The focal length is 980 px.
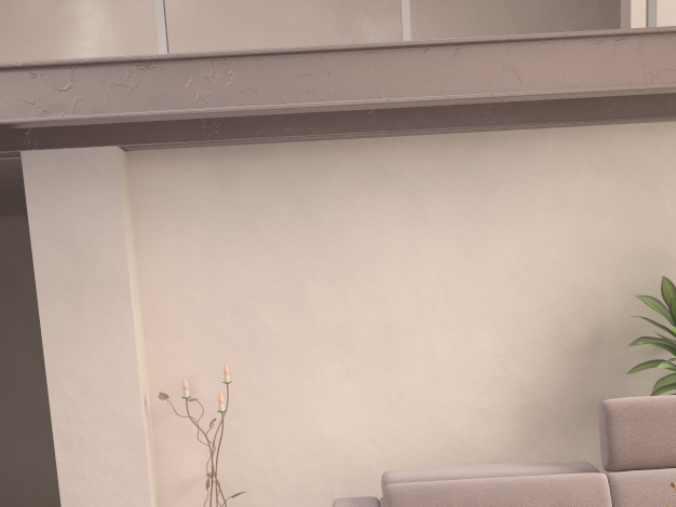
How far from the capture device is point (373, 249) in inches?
175

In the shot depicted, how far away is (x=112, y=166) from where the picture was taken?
428 cm

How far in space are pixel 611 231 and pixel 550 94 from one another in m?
0.95

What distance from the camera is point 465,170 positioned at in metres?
4.44

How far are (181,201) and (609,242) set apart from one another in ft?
6.16

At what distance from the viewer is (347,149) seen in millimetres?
4456

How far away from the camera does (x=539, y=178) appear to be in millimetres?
4439

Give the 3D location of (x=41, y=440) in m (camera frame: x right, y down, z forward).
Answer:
(-2.09, 1.29, 6.81)

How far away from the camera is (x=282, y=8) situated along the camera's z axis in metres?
6.32

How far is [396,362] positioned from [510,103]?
120 centimetres

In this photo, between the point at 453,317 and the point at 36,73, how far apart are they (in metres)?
1.93

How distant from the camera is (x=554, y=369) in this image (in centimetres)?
440

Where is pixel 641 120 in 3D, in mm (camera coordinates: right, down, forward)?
(1290, -545, 4400)

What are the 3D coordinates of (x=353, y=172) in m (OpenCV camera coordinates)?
(0.07, -0.34, 4.45)

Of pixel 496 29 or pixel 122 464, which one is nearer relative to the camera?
pixel 122 464

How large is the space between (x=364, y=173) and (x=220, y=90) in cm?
90

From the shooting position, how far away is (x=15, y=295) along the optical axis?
22.5ft

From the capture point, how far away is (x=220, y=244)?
14.6 feet

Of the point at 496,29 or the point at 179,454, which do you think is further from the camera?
the point at 496,29

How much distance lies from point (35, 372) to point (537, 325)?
3.88 m

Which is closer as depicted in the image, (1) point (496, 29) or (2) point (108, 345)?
(2) point (108, 345)
